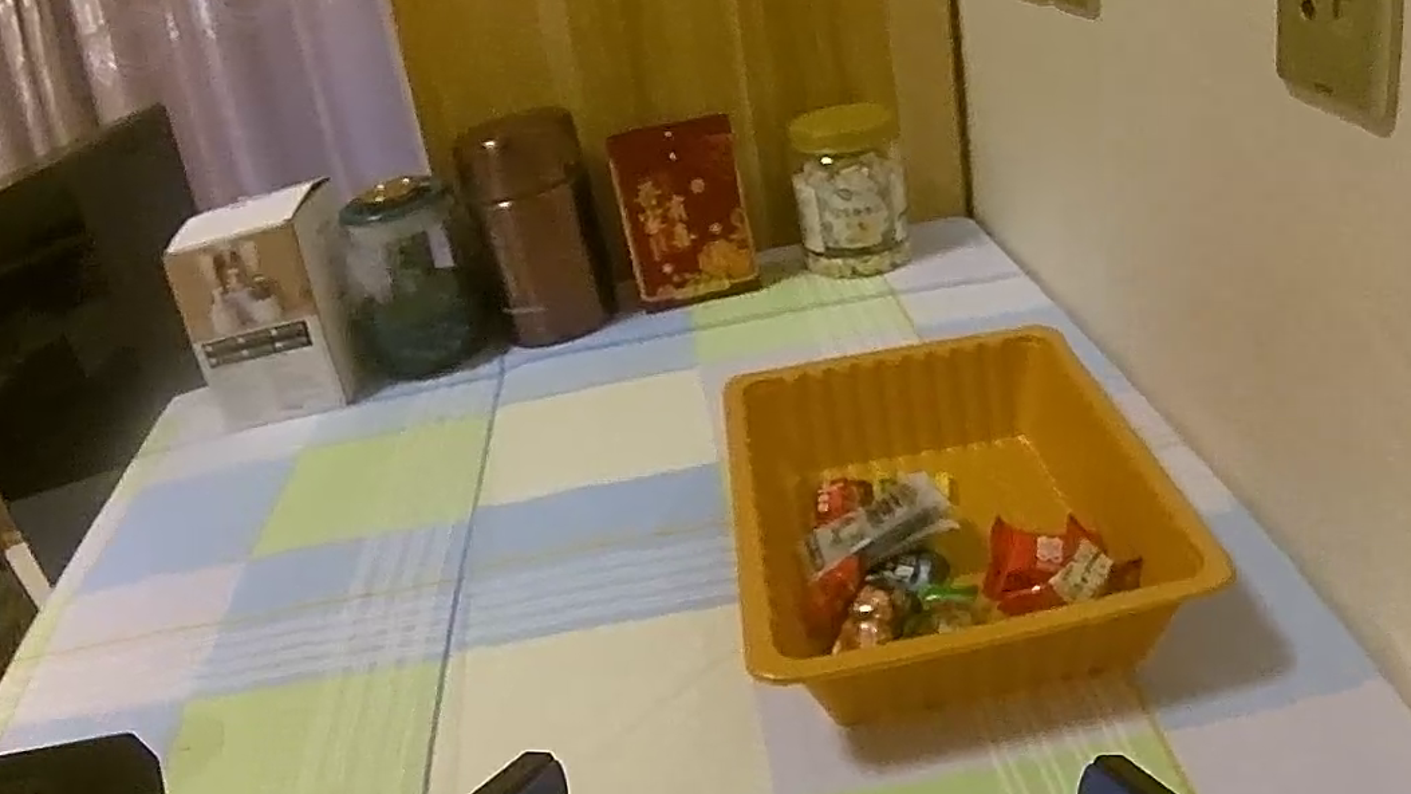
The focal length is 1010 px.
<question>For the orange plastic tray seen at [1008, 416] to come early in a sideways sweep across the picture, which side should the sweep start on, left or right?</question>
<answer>Right</answer>
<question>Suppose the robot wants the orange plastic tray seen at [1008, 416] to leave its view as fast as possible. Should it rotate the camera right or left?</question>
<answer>Left</answer>
